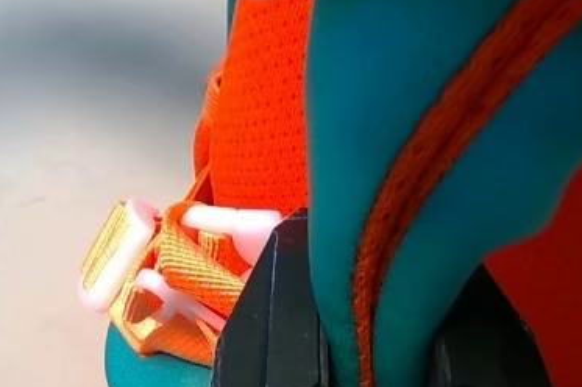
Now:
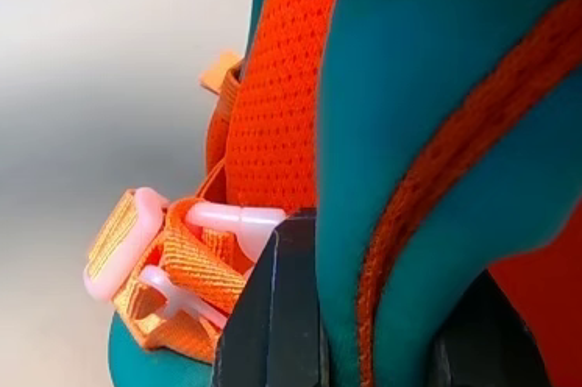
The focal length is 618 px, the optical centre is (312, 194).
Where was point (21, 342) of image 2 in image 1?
[20, 346]
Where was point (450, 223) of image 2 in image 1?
moved
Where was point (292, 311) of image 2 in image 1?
on the gripper
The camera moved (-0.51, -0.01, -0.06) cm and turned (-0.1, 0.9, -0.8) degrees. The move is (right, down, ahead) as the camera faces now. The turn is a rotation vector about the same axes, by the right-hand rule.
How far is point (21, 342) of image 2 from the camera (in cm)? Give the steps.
In image 1: (20, 346)
Lens distortion: small
Without the rotation = (20, 346) rotated by (0.1, -0.9, 0.8) degrees = (6, 342)
Disparity in x = 6 − 21 = -15 px
Pixels from centre = 6 − 312 = -306 px
Depth = (focal length × move right − pixels from centre × move ahead) / disparity = (618 × (-0.51) − (-306) × (-0.06)) / (-15) = (-315.18 − 18.36) / (-15) = -333.54 / (-15) = 22.2 cm
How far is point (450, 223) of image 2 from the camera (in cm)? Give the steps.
In image 1: it moved, so can't triangulate
Estimated depth ≈ 7.2 cm
